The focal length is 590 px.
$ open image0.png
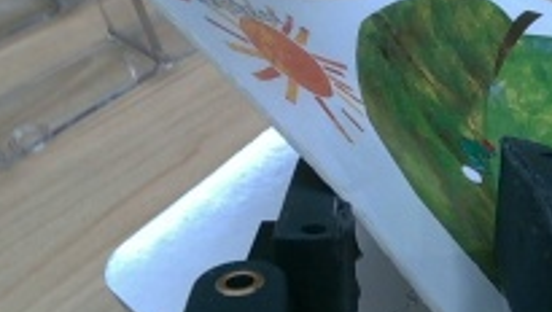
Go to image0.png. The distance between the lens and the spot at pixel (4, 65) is 31cm.
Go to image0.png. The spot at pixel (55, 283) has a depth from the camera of 20cm.
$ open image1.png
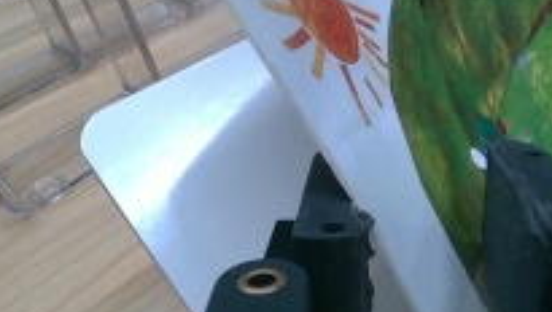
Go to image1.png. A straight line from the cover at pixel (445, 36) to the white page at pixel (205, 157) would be 7cm long.
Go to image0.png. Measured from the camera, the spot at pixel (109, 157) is 25cm away.
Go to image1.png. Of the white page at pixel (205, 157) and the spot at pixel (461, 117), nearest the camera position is the spot at pixel (461, 117).
